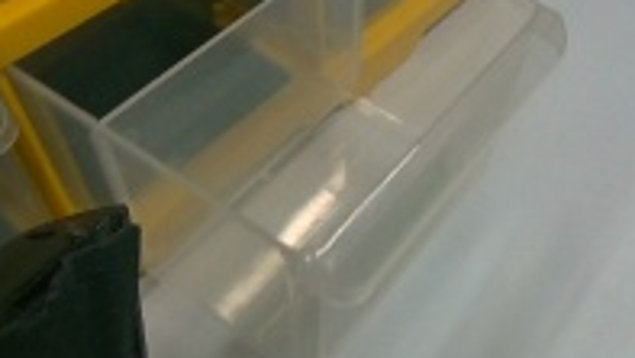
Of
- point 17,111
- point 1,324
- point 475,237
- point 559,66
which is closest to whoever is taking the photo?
point 1,324

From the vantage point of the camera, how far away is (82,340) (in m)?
0.077

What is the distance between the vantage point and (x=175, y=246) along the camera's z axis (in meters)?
0.202

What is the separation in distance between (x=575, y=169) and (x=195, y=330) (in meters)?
0.175

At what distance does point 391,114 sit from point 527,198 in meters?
0.069

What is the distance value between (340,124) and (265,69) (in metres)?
0.086

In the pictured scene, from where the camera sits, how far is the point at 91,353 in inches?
3.09

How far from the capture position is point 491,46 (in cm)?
22.9

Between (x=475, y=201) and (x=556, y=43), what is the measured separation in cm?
10.0

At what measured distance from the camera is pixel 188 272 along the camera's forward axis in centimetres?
21.2

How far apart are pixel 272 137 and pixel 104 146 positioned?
9.9 centimetres

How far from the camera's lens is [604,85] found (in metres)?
0.335

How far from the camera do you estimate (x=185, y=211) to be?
17.9 centimetres

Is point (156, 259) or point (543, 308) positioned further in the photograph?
point (543, 308)

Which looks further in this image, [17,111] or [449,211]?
[449,211]

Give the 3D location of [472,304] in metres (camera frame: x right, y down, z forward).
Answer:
(0.060, 0.048, 0.262)

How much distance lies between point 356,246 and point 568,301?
0.139 metres

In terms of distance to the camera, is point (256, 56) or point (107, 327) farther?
point (256, 56)

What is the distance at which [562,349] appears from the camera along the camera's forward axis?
24.9 centimetres

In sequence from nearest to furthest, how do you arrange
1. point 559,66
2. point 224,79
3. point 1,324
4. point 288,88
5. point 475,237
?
point 1,324
point 224,79
point 288,88
point 475,237
point 559,66

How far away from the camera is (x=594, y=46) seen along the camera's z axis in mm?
352

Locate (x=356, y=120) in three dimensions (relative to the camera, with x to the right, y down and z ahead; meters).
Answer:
(0.018, -0.026, 0.318)

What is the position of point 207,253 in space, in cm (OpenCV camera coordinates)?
(-2.8, 2.0, 19.0)
